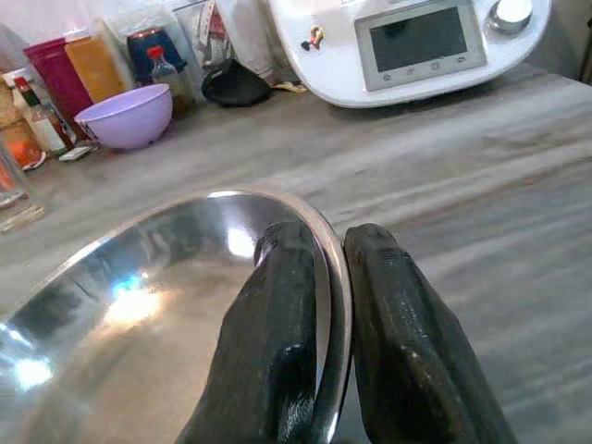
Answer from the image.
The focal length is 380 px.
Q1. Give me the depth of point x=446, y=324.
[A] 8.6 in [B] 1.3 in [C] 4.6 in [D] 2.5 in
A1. [D]

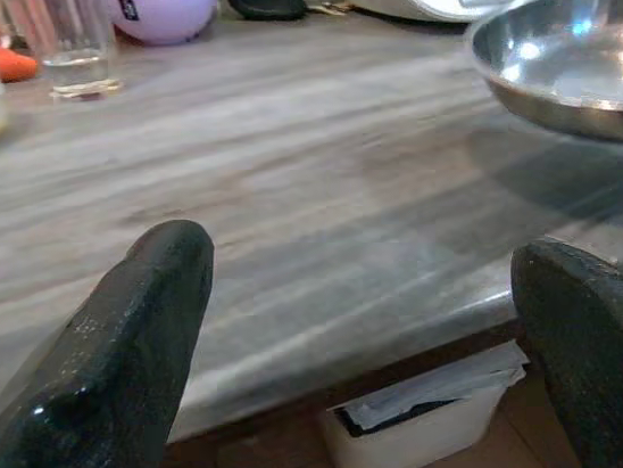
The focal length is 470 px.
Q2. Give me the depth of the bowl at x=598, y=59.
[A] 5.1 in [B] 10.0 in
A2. [B]

